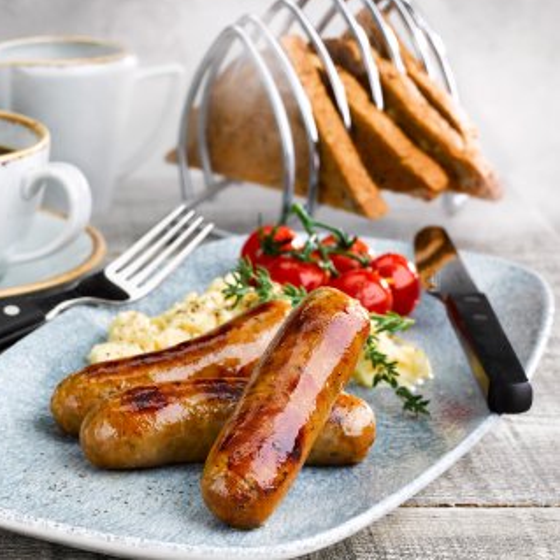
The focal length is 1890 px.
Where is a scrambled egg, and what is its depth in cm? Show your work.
Location: (215, 315)
Endpoints: (113, 322), (425, 357)
Size in the image = sqrt((425 - 113)^2 + (357 - 322)^2) = 314 px
Actual size: about 12.4 cm
Distance = focal length * actual size / size in the image = 1890 * 12.4 / 314 = 74.6 cm
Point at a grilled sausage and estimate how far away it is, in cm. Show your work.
Location: (201, 422)
Endpoints: (81, 425), (373, 425)
Size in the image = 373 - 81 = 292 px
Actual size: about 10.0 cm
Distance = focal length * actual size / size in the image = 1890 * 10.0 / 292 = 64.7 cm
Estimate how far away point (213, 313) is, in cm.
75.5
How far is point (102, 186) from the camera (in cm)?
98.0
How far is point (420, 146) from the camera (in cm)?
89.7
